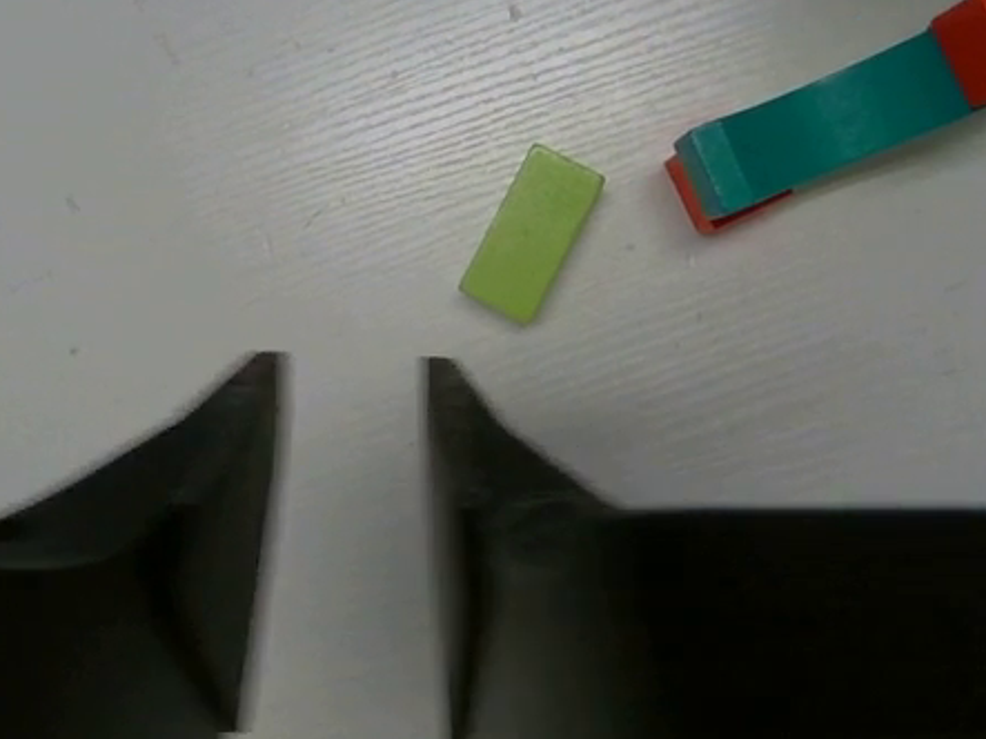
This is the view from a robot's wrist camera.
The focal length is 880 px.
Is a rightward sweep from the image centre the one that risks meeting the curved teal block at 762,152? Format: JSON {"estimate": "yes"}
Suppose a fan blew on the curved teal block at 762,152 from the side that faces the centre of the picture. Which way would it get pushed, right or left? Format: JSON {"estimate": "right"}
